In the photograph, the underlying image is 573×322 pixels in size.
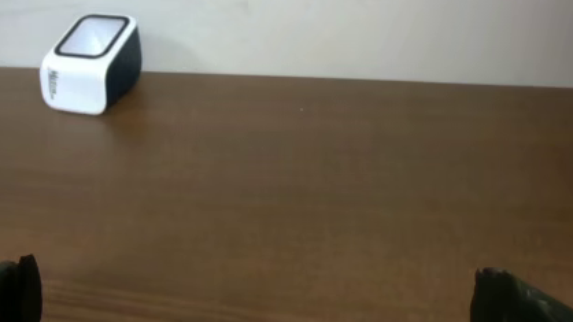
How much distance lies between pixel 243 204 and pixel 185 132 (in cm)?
14.2

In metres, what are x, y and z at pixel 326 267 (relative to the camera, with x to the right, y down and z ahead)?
(0.028, 0.077, 0.333)

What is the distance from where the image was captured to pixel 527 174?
447 mm

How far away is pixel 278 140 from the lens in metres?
0.481

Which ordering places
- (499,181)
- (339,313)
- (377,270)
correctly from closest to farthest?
(339,313) → (377,270) → (499,181)

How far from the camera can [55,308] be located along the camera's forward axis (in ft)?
0.943

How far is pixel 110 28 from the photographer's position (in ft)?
1.744

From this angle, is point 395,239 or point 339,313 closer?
point 339,313

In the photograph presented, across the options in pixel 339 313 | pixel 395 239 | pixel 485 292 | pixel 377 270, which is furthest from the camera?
pixel 395 239

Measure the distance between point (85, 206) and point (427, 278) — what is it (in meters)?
0.280

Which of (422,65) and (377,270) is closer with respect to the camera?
(377,270)

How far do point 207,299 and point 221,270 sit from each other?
0.087 ft

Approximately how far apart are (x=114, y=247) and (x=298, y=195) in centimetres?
16.1

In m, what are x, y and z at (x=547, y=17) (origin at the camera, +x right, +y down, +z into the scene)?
(0.324, -0.181, 0.572)

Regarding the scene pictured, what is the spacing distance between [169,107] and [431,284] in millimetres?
357

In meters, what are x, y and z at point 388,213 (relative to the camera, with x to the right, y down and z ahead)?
(0.085, 0.043, 0.388)

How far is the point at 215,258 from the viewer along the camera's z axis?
0.334m

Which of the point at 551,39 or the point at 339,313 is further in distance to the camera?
the point at 551,39

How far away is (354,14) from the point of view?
578 mm

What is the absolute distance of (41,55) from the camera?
622 millimetres

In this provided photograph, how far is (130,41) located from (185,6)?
0.310 feet

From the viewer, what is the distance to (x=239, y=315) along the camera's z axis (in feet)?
0.962

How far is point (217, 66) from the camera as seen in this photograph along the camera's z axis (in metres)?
0.624
